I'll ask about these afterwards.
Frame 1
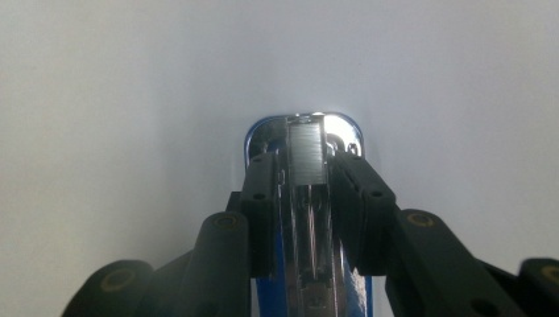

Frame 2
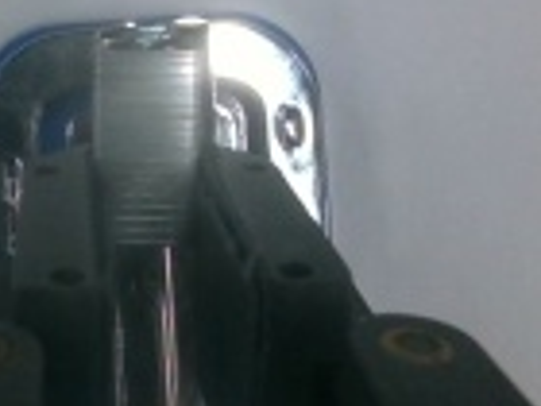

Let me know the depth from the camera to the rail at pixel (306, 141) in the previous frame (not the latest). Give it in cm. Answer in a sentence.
It's about 9.3 cm away.
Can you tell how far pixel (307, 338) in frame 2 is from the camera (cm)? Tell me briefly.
Looks like 7.8 cm.
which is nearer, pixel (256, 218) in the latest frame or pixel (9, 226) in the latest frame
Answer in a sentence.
Pixel (256, 218) in the latest frame is nearer.
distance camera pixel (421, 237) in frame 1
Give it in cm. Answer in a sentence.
That's 6.3 cm.
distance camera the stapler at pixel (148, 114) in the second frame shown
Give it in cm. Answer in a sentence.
The camera is 9.3 cm from the stapler at pixel (148, 114) in the second frame shown.
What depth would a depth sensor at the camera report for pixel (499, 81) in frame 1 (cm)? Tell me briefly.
14.2 cm.
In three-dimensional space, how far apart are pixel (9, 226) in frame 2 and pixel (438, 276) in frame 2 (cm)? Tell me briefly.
Estimated: 7.4 cm.
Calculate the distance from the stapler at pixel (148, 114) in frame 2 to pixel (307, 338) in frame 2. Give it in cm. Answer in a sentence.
My estimate is 3.1 cm.
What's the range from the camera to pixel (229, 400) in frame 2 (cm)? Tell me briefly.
8.5 cm, roughly.
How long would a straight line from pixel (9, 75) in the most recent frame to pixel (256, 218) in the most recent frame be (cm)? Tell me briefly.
Estimated: 6.0 cm.
